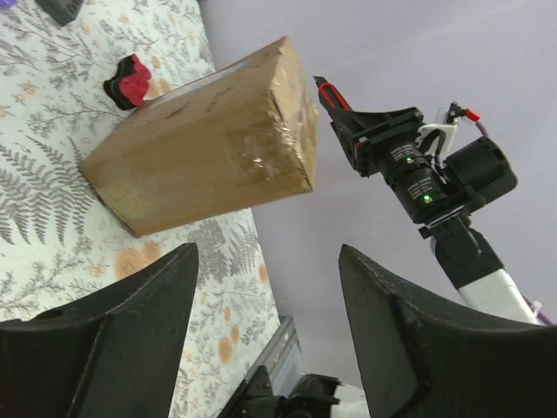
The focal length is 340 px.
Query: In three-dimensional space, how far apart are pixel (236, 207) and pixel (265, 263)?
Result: Roughly 458 mm in a straight line.
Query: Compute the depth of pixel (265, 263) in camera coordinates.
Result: Roughly 780 mm from the viewpoint.
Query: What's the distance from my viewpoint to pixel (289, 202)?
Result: The camera is 744 mm from pixel (289, 202).
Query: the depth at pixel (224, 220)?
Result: Its depth is about 603 mm.
